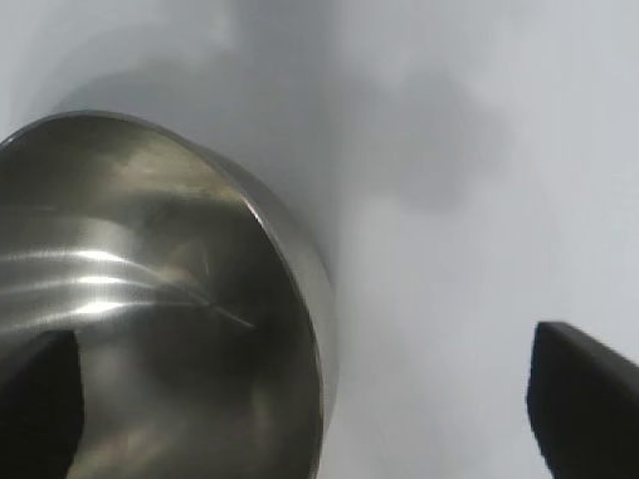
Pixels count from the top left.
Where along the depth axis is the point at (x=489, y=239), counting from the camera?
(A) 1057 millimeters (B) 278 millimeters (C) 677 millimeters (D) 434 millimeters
B
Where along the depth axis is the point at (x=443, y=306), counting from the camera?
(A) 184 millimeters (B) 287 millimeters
B
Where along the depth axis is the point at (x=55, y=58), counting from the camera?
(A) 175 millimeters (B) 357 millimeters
B
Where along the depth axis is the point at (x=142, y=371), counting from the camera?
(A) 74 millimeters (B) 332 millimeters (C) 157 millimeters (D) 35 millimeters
B
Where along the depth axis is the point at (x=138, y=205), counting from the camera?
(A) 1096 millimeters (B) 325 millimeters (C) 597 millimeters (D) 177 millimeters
B
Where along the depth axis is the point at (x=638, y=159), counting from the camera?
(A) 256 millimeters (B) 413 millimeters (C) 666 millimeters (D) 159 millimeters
A
